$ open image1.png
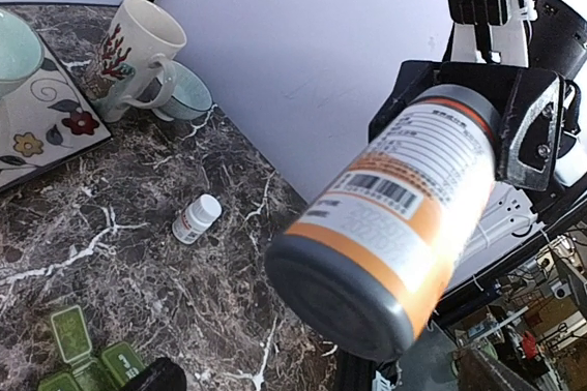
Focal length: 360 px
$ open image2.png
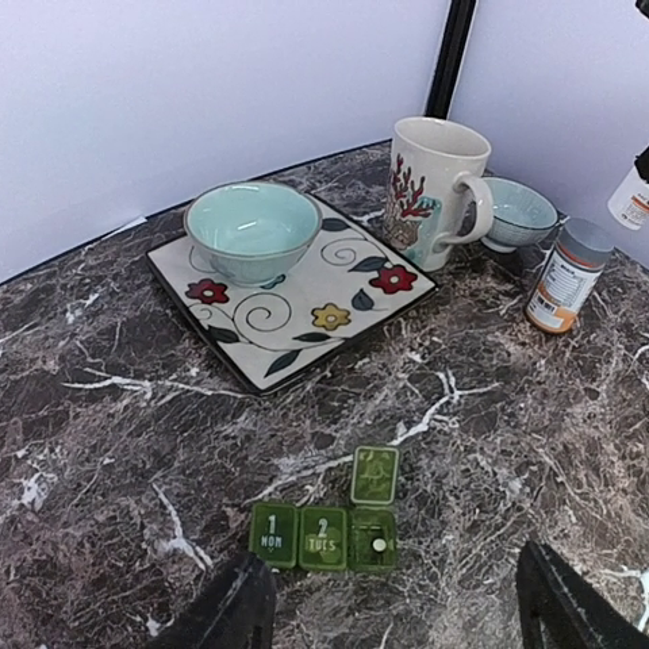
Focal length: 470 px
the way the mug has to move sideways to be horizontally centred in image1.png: right.
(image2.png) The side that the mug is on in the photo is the right.
